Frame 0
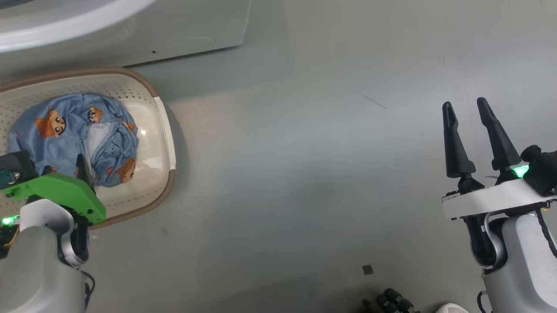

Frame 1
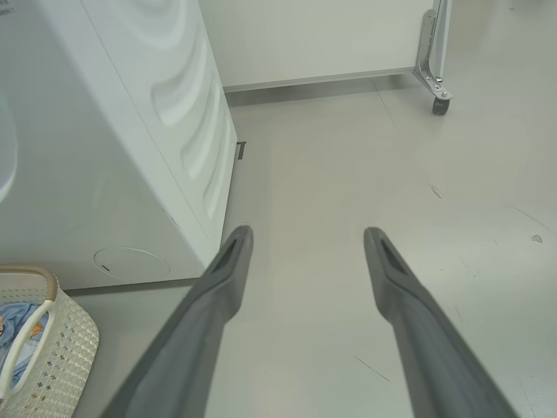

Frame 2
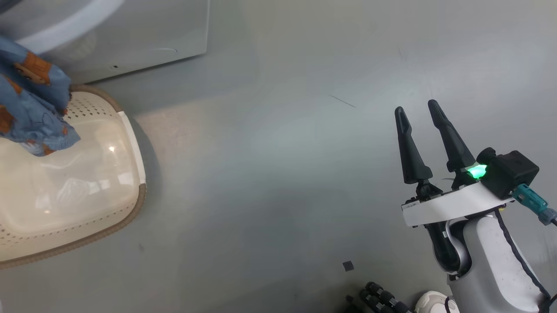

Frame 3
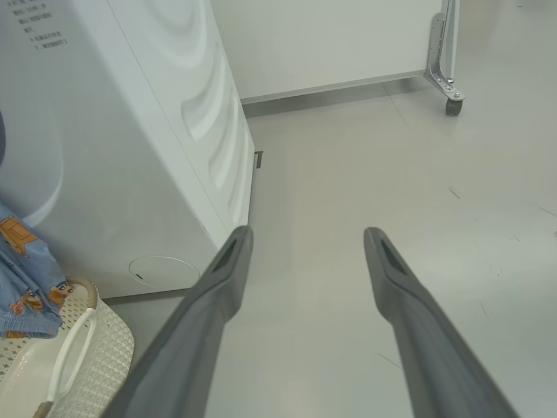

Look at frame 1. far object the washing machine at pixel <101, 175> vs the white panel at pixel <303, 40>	the white panel
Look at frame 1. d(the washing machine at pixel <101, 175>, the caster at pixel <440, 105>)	34.1 in
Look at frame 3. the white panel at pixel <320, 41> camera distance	31.7 in
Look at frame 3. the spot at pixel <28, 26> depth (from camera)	9.0 in
